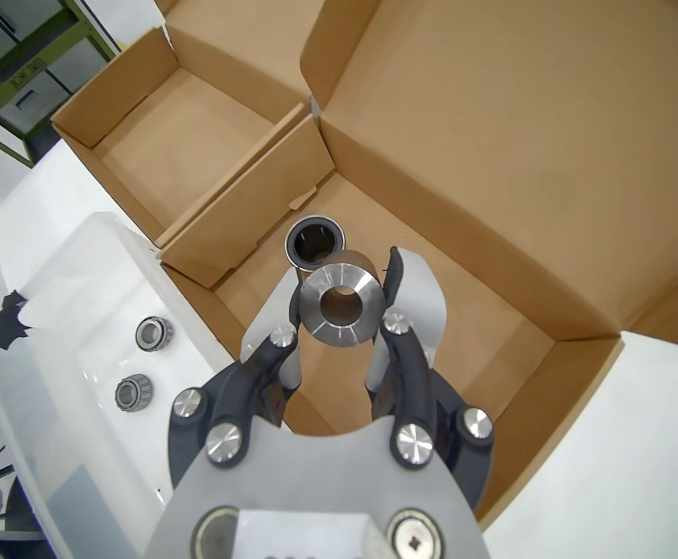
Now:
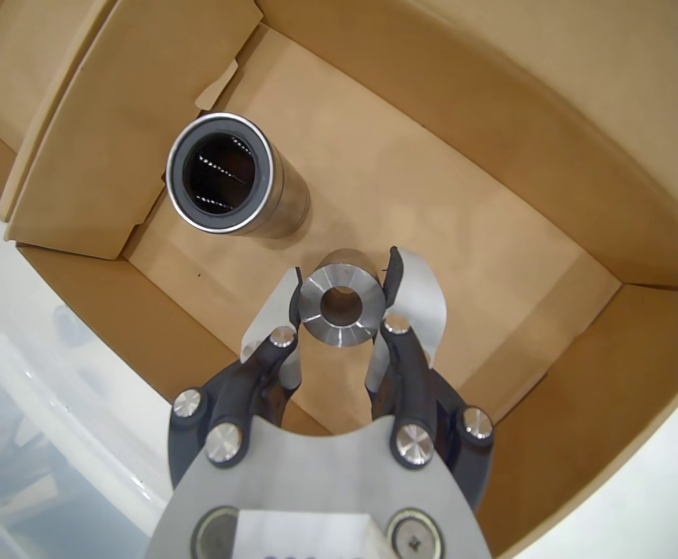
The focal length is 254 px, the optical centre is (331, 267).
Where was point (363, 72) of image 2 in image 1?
[389, 203]
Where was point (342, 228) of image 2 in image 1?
hidden
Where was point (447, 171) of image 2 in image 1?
[435, 261]
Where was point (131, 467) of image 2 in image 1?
[150, 474]
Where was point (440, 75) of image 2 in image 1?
[430, 211]
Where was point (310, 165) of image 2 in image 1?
[351, 248]
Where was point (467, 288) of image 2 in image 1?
[448, 336]
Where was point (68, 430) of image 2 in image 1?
[99, 432]
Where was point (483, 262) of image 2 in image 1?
[459, 319]
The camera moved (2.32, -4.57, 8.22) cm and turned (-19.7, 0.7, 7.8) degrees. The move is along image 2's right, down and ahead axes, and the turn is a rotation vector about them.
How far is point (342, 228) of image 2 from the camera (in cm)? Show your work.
Same point in image 1: hidden, so can't triangulate
Depth ≈ 16.6 cm
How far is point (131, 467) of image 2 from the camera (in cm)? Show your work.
Same point in image 1: (150, 474)
Lens distortion: too large to triangulate
Depth ≈ 22.0 cm
